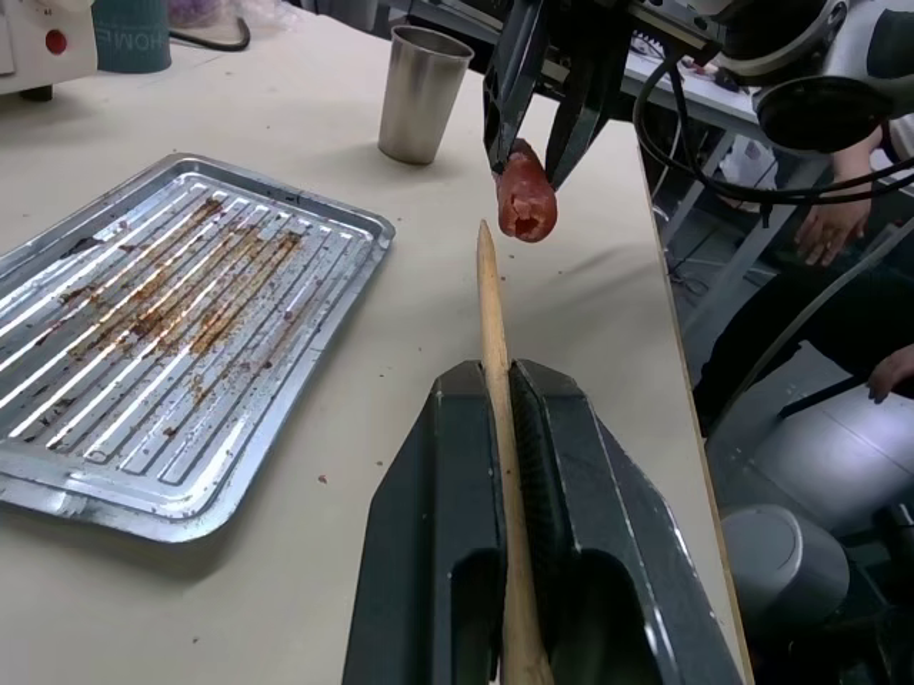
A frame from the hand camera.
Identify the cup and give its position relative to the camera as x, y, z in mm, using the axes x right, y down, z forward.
-11, -202, 389
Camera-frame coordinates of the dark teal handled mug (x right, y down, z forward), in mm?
-234, -242, 412
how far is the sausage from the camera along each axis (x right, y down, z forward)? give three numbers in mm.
25, -43, 171
